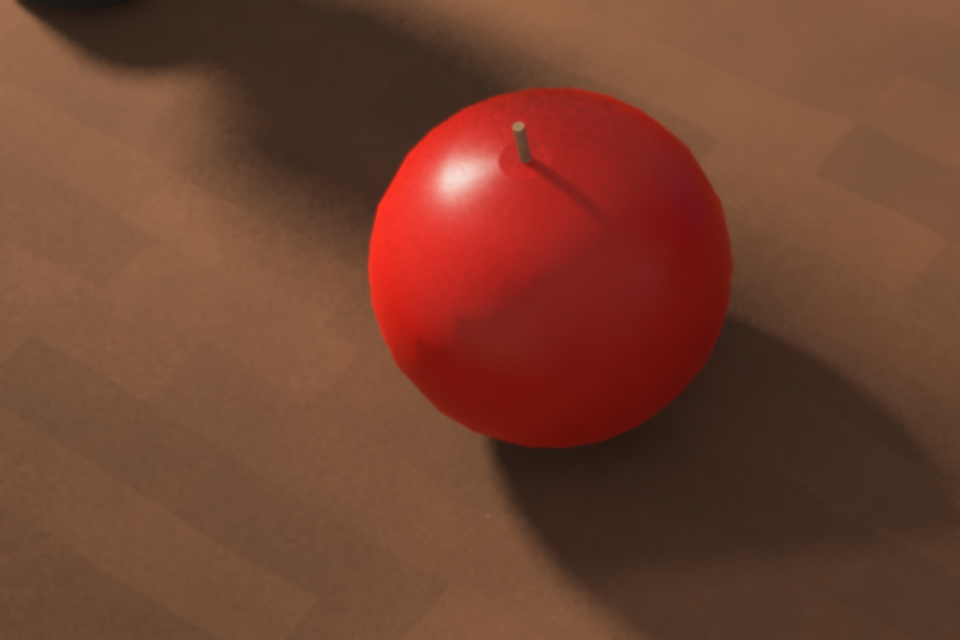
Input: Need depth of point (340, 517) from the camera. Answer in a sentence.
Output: In camera coordinates, point (340, 517) has a depth of 53.4cm.
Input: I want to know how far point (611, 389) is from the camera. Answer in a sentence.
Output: The picture puts point (611, 389) at a depth of 49.3cm.
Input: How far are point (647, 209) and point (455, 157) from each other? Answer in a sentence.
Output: The Euclidean distance from point (647, 209) to point (455, 157) measures 4.3cm.
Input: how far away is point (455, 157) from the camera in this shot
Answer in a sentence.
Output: Measured from the camera, point (455, 157) is 49.8cm away.
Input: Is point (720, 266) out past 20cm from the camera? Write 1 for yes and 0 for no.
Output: 1
